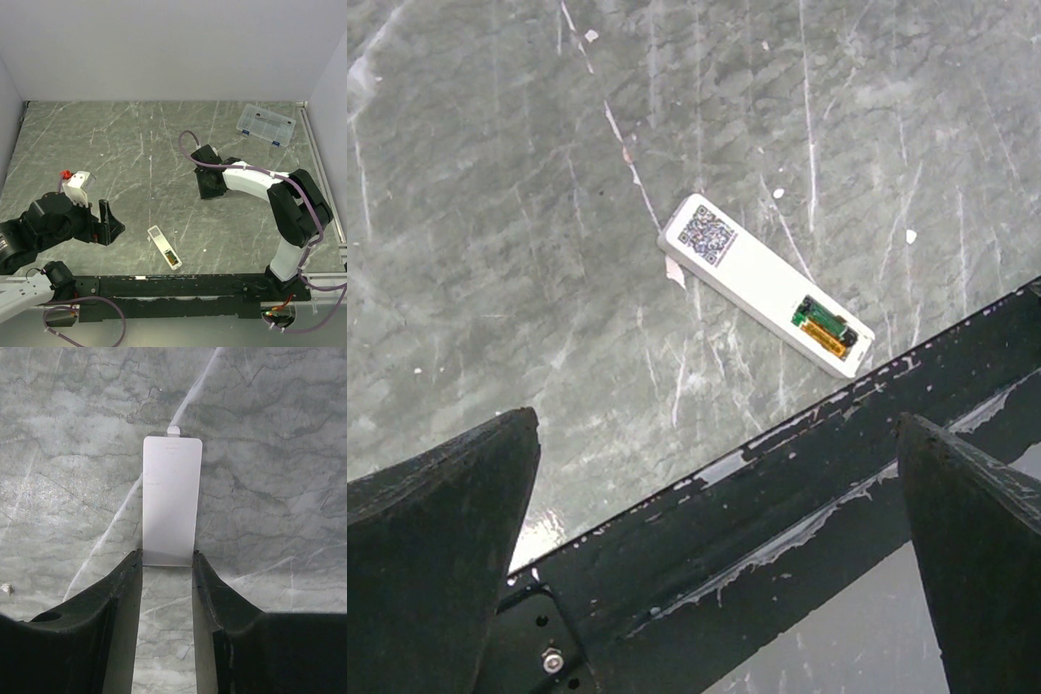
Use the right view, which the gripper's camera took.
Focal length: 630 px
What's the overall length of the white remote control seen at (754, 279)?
About 149 mm.

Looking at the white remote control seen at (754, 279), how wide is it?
Around 39 mm, I'd say.

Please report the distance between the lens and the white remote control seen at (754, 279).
The white remote control seen at (754, 279) sits about 368 mm away.

